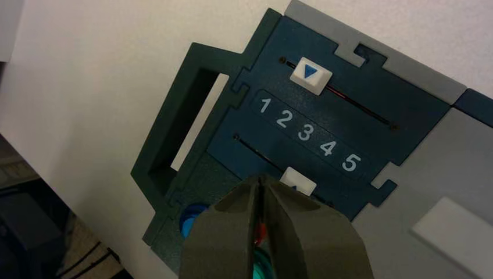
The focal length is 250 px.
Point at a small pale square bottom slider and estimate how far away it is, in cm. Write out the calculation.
Position in the image: (299, 180)
Edge pixels: (284, 173), (313, 192)
Size in the image = sqrt((313 - 284)^2 + (192 - 173)^2) = 35 px
Physical size: about 1.9 cm
Distance = focal length * physical size / size in the image = 250 * 1.9 / 35 = 13.6 cm
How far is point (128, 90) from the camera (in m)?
0.304
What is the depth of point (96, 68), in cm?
32.1
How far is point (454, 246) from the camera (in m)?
0.123
